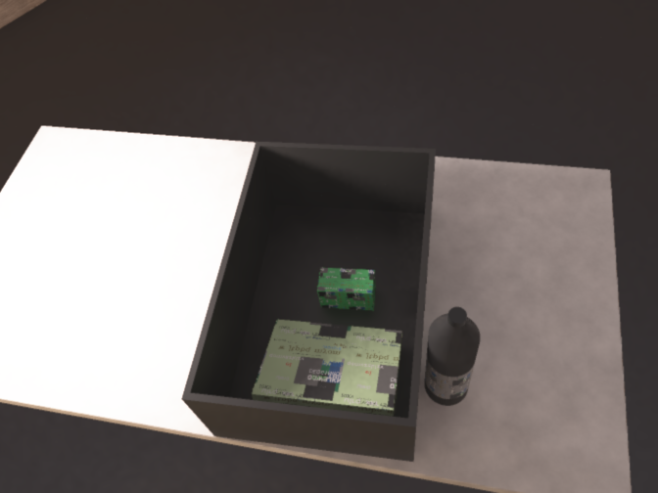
- Estimate the distance between the camera and the bottle near (450, 356).
- 3.3 feet
- Estimate the distance between the camera and the box near (347, 289).
- 4.2 feet
- Estimate the distance between the camera and the surface at (305, 326).
- 4.2 feet
- Estimate the distance between the camera and the surface at (293, 341).
- 4.0 feet
- Estimate the distance between the camera and the surface at (212, 244).
- 4.9 feet
- Estimate the distance between the camera and the surface at (160, 195).
- 5.2 feet
- what is distance between the box near (347, 289) and the bottle near (450, 356)
- 1.1 feet
